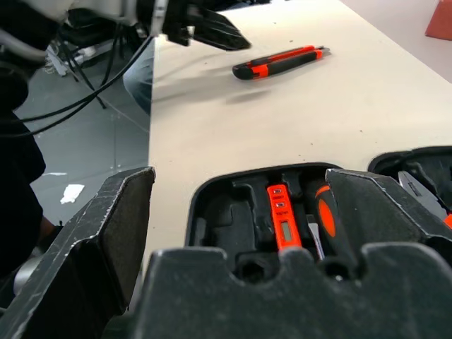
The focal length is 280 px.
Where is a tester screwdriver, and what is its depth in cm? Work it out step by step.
Pixel: (282, 223)
Endpoints: (272, 218), (293, 214)
Apparent size = sqrt((293 - 272)**2 + (218 - 214)**2) = 21 px
Real size ~ 1.7 cm
Depth = focal length * real size / apparent size = 280 * 1.7 / 21 = 22.7 cm
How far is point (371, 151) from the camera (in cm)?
27.7
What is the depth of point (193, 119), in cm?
35.4
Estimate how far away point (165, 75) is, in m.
0.44
